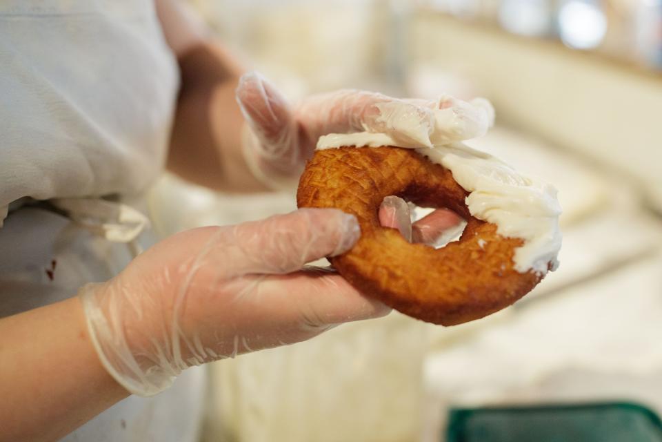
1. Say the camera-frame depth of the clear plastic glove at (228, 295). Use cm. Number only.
29.2
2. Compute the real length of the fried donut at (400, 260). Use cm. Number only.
10.4
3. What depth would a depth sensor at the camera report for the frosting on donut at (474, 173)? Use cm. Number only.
32.9
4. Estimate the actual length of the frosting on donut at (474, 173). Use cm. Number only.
10.3
